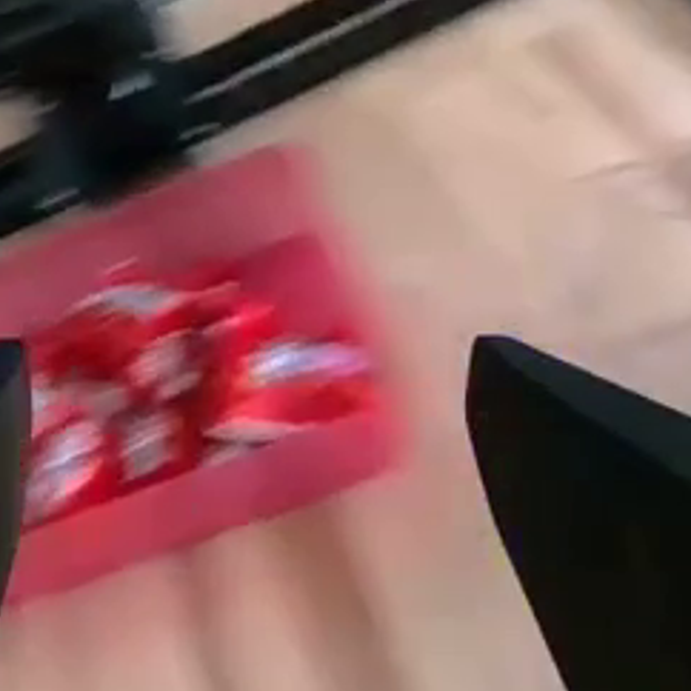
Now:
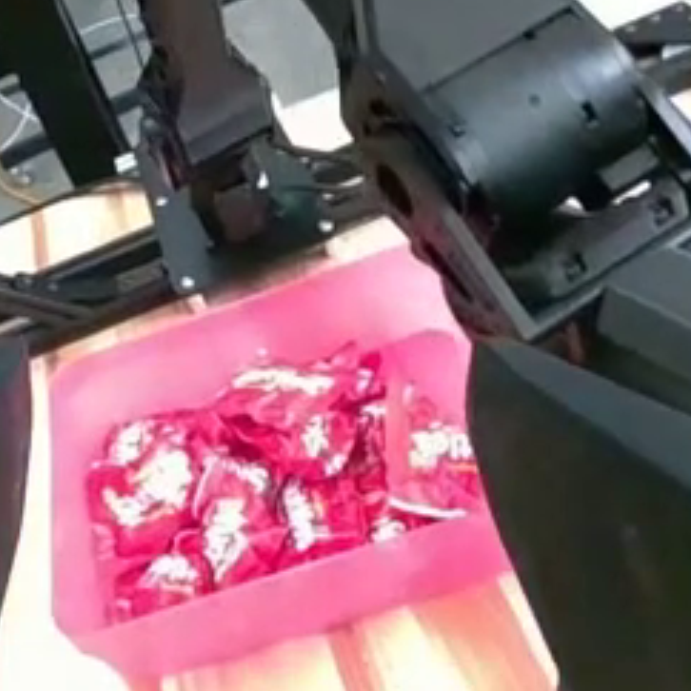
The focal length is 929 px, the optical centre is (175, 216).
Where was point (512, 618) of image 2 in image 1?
[347, 531]
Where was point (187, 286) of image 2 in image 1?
[53, 204]
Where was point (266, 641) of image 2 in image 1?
[107, 568]
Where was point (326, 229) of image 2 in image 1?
[186, 138]
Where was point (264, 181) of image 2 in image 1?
[130, 87]
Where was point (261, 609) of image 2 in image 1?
[93, 539]
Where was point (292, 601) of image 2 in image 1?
[124, 529]
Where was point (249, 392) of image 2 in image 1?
[91, 317]
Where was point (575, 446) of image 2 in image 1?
on the gripper
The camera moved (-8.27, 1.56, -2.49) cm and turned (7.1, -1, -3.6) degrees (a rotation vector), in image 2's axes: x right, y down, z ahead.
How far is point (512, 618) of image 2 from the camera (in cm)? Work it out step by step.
Match in image 1: (347, 531)
Lens distortion: small
Corrected for the turn = (347, 531) rotated by (-7.1, 1, 3.6) degrees = (348, 679)
Shift in x = 348 - 512 = -164 px
Pixels from centre = 348 - 175 = 173 px
Depth = (focal length × move right - pixels from centre × move ahead) / shift = (929 × (-8.27) - 173 × (-2.49)) / (-164) = (-7682.83 - (-430.77)) / (-164) = -7252.06 / (-164) = 44.2 cm
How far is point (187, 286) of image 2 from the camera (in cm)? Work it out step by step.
Match in image 1: (53, 204)
Lens distortion: small
Corrected for the turn = (53, 204) rotated by (-7.1, 1, 3.6) degrees = (66, 312)
Shift in x = 66 - 187 = -121 px
Pixels from centre = 66 - 175 = -109 px
Depth = (focal length × move right - pixels from centre × move ahead) / shift = (929 × (-8.27) - (-109) × (-2.49)) / (-121) = (-7682.83 - 271.41) / (-121) = -7954.24 / (-121) = 65.7 cm
